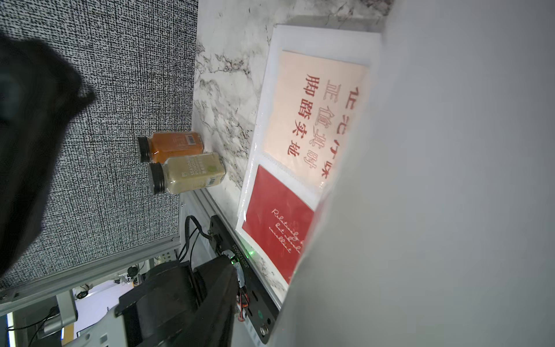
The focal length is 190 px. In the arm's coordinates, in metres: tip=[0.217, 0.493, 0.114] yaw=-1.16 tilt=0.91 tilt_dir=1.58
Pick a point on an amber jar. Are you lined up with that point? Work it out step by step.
Amber jar: at (166, 145)
Spot straight below the gripper: (355, 229)
Offset right in the image ~ -0.323 m
Offset up in the image ~ 0.049 m
Image right, in the arm's axes = (cos(yaw), sin(yaw)) = (cos(-1.16), sin(-1.16)) = (0.399, -0.917)
Image up, in the arm's axes = (-sin(yaw), cos(yaw)) = (0.917, 0.399)
Move = offset right * image right + offset up * image up = -0.323 * (0.399, -0.917) + 0.049 * (0.917, 0.399) = (-0.084, 0.316) m
New position = tip + move = (0.217, 0.493) + (-0.084, 0.316) = (0.133, 0.809) m
Distance to move = sqrt((-0.084)**2 + 0.316**2) = 0.327 m
Lined up (within 0.02 m)? 0.327 >= 0.02, so no
